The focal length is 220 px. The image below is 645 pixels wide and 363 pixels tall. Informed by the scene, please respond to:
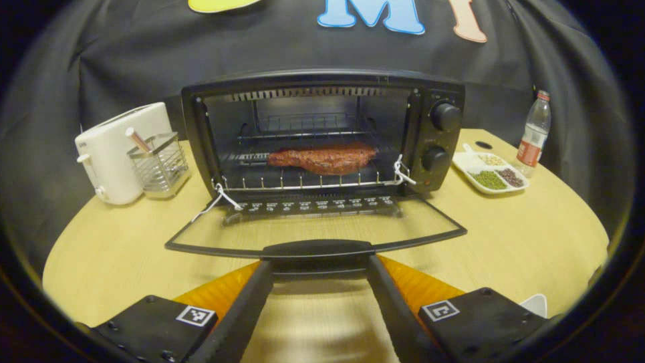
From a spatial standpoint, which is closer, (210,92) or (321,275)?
(321,275)

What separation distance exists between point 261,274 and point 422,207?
10.84 inches

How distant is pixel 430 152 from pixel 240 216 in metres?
0.301

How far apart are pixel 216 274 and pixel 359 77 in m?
0.312

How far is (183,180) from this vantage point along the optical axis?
39.2 centimetres

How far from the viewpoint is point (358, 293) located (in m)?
0.204

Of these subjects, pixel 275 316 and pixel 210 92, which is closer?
pixel 275 316

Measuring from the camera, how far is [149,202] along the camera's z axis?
33.2 cm

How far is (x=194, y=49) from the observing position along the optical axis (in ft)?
1.427

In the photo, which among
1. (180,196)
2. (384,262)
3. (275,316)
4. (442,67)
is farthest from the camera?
(442,67)

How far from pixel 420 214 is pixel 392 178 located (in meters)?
0.079

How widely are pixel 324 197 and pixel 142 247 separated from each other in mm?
312

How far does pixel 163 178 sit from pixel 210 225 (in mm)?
159

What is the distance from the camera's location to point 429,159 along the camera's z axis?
272mm

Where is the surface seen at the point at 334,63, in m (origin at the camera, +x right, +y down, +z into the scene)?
(0.039, -0.388, 0.532)

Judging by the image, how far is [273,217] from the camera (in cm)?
31.4

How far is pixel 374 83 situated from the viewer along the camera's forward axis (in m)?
0.211

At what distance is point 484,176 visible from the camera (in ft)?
1.171

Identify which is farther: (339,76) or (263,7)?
(263,7)

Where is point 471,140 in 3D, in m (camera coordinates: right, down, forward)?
(0.468, -0.131, 0.539)

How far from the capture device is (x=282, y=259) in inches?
5.68

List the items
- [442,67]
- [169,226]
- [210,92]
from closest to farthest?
[210,92], [169,226], [442,67]

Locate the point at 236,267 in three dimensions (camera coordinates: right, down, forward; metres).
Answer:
(-0.105, 0.123, 0.231)
